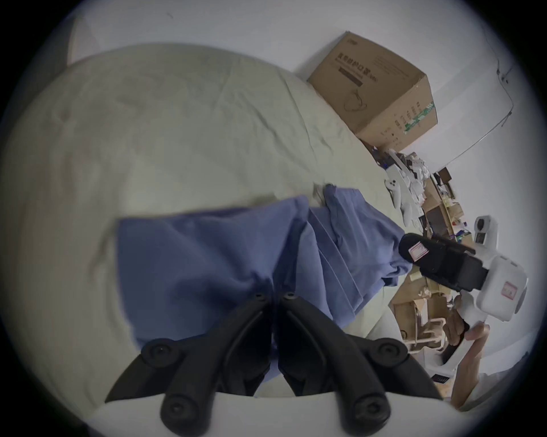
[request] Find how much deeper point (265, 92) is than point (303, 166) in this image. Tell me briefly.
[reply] Around 8.7 centimetres deeper.
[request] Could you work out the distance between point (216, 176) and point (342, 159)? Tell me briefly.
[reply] ~34.1 centimetres
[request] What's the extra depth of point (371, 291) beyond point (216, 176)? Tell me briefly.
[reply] 3.7 centimetres more distance.
